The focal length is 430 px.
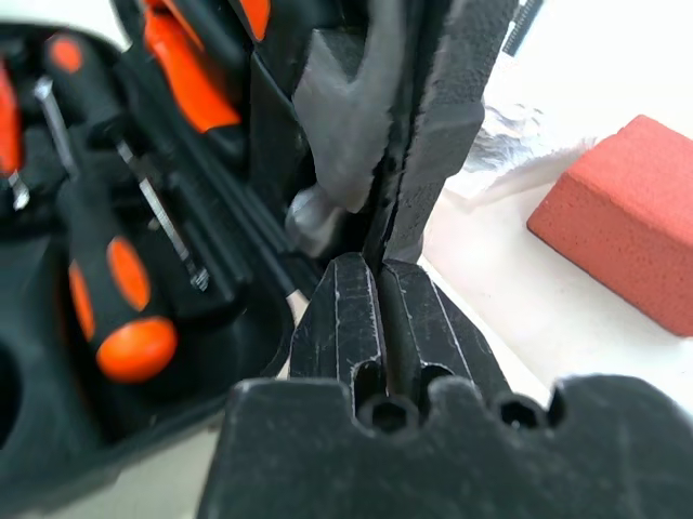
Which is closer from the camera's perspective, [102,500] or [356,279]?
[356,279]

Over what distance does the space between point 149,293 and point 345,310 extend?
0.278 feet

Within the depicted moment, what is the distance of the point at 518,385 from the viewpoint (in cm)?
18.9

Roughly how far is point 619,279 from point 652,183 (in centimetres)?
7.5

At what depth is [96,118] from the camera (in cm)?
18.4

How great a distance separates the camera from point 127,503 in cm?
11.7

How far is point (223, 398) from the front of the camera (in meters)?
0.124

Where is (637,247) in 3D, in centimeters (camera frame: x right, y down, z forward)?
(17.1, -0.6, 25.0)

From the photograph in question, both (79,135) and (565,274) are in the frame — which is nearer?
(79,135)

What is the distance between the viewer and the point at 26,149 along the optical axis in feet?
0.558

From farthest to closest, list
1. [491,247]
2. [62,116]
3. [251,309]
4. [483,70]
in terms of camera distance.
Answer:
[491,247] > [62,116] > [251,309] > [483,70]

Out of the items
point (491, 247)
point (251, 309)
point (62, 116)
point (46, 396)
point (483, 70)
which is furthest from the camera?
point (491, 247)

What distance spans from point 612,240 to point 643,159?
101 mm

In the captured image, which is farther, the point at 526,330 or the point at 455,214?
the point at 455,214

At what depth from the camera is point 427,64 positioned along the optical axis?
0.240 feet

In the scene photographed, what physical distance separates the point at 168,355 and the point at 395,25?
0.343ft

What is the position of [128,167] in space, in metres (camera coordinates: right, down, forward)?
(-0.088, -0.037, 0.176)

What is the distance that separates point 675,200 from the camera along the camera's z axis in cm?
27.1

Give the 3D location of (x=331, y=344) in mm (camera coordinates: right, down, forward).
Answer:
(-2, 14, 67)

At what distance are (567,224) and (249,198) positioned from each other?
0.680ft

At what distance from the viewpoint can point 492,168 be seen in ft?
1.038

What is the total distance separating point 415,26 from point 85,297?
0.379 ft

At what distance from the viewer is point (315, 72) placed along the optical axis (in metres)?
0.087
